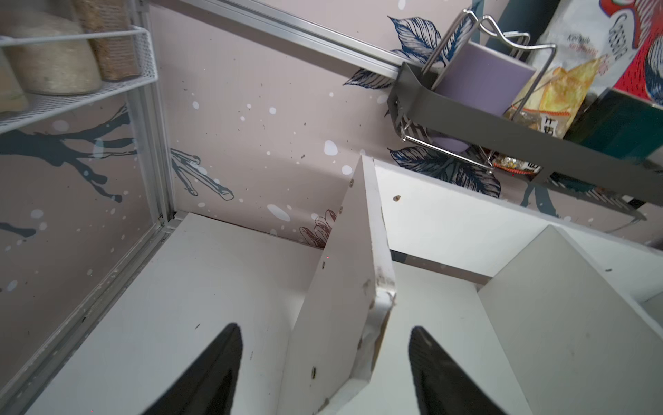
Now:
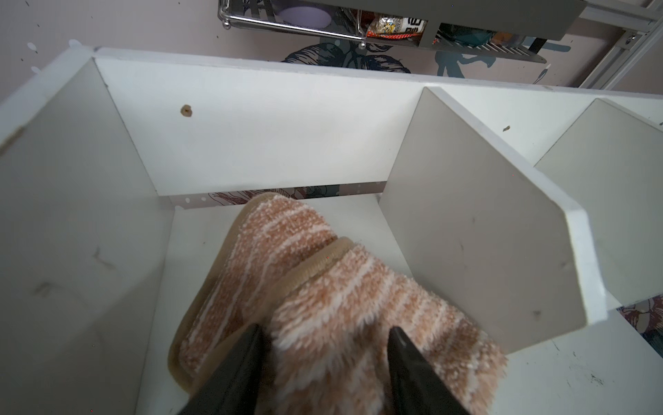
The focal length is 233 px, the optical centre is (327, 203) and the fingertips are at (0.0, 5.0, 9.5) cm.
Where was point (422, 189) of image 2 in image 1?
[532, 296]
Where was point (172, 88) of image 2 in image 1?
[397, 186]
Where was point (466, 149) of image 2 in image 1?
[582, 280]
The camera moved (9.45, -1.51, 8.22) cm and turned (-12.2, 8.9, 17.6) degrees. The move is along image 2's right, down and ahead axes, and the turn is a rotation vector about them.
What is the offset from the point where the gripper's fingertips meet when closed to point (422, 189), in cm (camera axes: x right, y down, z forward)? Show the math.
Match in image 1: (532, 296)
Lens distortion: small
With the camera's turn undone = (532, 296) rotated by (12.2, -8.9, -17.6) degrees = (479, 185)
Shift in x = 479 − 422 = 57 px
Pixels from centre = 479 − 327 = 152 px
Depth = (focal length × move right − pixels from centre × move ahead) / shift = (233 × 9.45 − 152 × 8.22) / 57 = (2201.85 − 1249.44) / 57 = 952.41 / 57 = 16.7 cm
Right of the camera = (x − centre x) × depth / focal length = (422 − 327) × 16.7 / 233 = 6.8 cm
Down from the camera = (y − centre y) × depth / focal length = (189 − 203) × 16.7 / 233 = -1.0 cm
Offset = (right, down, depth) − fingertips = (6.8, -1.0, 16.7) − (0.0, 5.0, 9.5) = (6.8, -6.0, 7.2) cm
Would the fingertips close on that exact spot? no
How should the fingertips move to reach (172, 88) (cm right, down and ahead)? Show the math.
Match in image 1: (397, 186)
Lens distortion: small
With the camera's turn undone = (397, 186) rotated by (12.2, -8.9, -17.6) degrees = (346, 121)
Shift in x = 346 − 172 = 174 px
Pixels from centre = 346 − 327 = 19 px
Depth = (focal length × move right − pixels from centre × move ahead) / shift = (233 × 9.45 − 19 × 8.22) / 174 = (2201.85 − 156.18) / 174 = 2045.67 / 174 = 11.8 cm
Right of the camera ≈ -7.9 cm
Down from the camera ≈ -5.4 cm
Offset = (right, down, depth) − fingertips = (-7.9, -5.4, 11.8) − (0.0, 5.0, 9.5) = (-7.9, -10.4, 2.3) cm
Would the fingertips close on that exact spot? no
